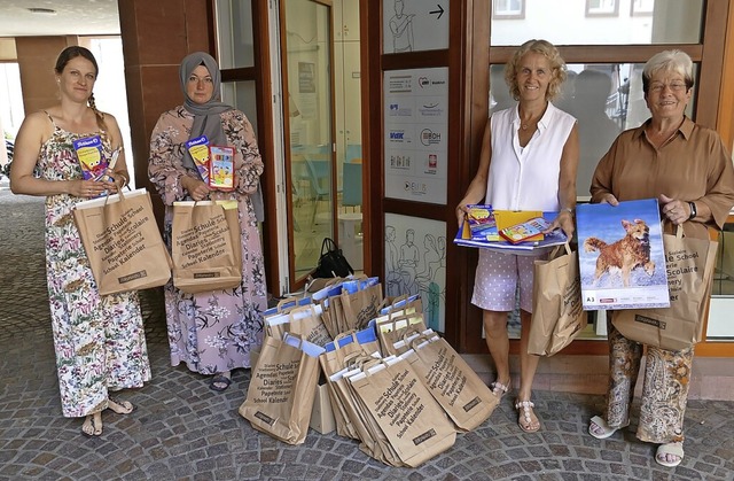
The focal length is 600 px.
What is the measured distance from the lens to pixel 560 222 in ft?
7.73

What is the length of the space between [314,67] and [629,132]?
2936 millimetres

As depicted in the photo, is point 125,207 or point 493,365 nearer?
point 125,207

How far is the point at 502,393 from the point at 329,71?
10.2ft

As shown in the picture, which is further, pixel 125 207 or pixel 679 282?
pixel 125 207

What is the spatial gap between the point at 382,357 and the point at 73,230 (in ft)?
4.68

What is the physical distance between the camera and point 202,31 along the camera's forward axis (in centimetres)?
429

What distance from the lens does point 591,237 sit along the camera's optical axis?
7.36ft

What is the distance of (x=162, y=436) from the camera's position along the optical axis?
2695 millimetres

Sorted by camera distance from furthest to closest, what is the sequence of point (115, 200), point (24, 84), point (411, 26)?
1. point (24, 84)
2. point (411, 26)
3. point (115, 200)

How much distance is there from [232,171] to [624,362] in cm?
194

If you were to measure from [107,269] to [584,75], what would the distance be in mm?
2318

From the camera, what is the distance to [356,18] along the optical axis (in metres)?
5.77

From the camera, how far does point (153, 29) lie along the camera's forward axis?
4.20 meters

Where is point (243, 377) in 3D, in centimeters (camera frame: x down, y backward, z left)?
(73, -324, 66)

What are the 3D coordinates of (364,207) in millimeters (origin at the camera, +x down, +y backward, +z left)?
(-189, -3439, 16)

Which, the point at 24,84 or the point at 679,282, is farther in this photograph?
the point at 24,84

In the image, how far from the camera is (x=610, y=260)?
222 centimetres

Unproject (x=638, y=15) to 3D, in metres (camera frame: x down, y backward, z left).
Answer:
(-1.02, -2.76, -1.24)

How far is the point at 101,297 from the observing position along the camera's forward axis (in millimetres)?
2646

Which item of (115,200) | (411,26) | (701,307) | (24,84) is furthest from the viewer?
(24,84)

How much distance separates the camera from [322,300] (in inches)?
116

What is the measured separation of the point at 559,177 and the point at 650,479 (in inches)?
48.5
